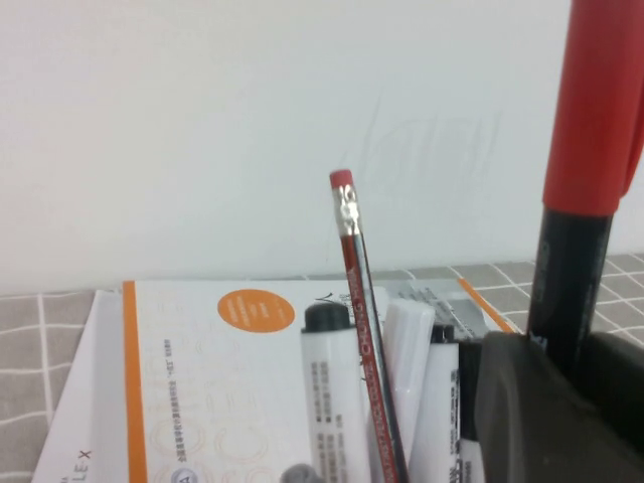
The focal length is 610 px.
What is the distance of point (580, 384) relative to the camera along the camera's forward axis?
0.338 ft

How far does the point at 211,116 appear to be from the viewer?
16.47 inches

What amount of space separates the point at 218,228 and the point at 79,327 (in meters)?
0.123

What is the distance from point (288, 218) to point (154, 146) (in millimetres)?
120

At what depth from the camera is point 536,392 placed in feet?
0.297

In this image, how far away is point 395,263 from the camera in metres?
0.542

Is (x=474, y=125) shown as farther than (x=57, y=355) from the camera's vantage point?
Yes

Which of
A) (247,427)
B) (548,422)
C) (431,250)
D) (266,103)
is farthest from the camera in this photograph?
(431,250)

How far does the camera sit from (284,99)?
0.430 m

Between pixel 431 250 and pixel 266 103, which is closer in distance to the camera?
pixel 266 103

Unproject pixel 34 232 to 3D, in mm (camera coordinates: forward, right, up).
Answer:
(418, -191, 11)

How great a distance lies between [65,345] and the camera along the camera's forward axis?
0.386 meters

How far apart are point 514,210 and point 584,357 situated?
47.9cm

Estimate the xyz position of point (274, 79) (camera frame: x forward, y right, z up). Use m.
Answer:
(0.419, -0.028, 0.117)

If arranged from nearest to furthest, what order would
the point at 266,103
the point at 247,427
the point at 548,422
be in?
the point at 548,422 < the point at 247,427 < the point at 266,103

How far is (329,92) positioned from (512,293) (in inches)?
9.66

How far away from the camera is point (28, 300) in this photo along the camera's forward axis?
0.427 metres

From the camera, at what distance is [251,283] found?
48.2 cm

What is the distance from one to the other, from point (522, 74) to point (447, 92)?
0.220 ft

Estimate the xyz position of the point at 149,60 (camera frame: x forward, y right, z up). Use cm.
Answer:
(38.4, -10.4, 11.8)

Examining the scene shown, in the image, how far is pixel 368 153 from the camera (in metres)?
0.474

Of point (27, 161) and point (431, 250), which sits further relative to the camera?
point (431, 250)

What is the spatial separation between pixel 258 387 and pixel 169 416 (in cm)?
5.6
